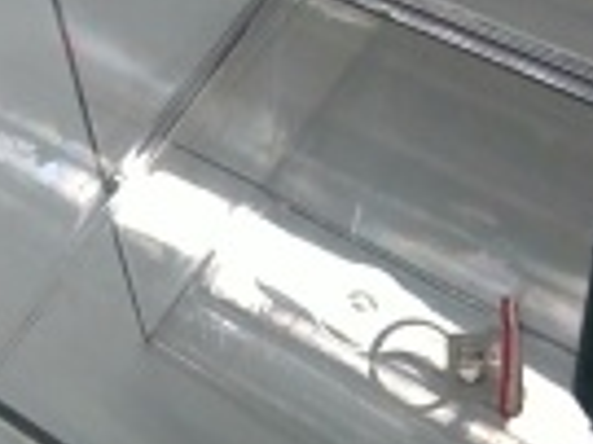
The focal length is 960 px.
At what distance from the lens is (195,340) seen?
35.1 centimetres

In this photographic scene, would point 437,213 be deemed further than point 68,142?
Yes

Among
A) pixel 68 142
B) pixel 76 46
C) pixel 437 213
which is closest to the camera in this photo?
pixel 76 46

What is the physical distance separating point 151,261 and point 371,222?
0.08 meters

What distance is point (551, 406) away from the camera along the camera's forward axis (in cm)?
34.5

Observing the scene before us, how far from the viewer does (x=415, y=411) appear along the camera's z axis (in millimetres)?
342

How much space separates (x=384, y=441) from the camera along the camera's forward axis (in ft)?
1.10

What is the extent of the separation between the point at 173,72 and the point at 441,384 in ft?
0.50

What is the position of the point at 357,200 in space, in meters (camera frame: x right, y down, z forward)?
(0.021, -0.008, 0.365)

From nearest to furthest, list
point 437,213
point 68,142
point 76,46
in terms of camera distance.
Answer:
point 76,46 → point 68,142 → point 437,213

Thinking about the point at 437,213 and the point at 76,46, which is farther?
the point at 437,213

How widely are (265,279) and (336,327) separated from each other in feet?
0.10

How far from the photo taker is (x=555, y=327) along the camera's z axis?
35.7 cm

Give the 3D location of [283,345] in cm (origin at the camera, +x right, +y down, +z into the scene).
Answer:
(-0.6, 4.4, 35.2)

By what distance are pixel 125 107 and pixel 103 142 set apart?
1.1 centimetres

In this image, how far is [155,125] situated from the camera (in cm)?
27.0

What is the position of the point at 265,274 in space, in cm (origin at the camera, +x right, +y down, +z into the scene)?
(-1.3, 2.0, 36.4)

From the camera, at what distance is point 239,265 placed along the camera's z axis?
36.4 cm

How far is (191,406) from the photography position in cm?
34.1

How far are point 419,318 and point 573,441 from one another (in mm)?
63

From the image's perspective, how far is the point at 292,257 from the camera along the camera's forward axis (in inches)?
14.46

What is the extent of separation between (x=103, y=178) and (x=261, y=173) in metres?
0.11
